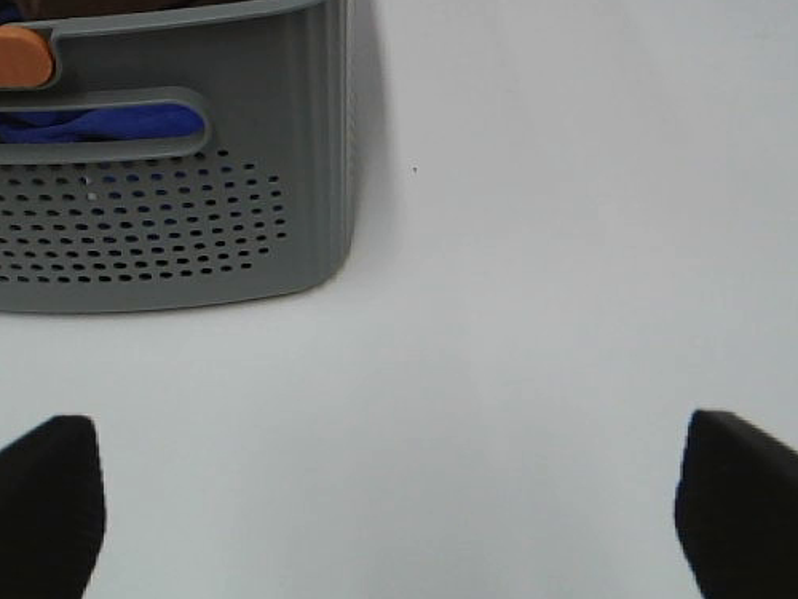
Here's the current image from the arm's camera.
1. What's the along-axis gap between the gripper tips and the basket at <284, 154>? A rough figure will do.
26 cm
2. Along the line the hand is pointing, how far ahead of the fingertips does the blue cloth at <125, 123> lie? A rough figure will do.
24 cm
3. how much to move the arm left or right and up or down so it lines up with the blue cloth at <125, 123>
A rough figure will do.
left 11 cm / up 1 cm
4. Left or right: where is the basket at <284, 154> relative to the jaws?
left
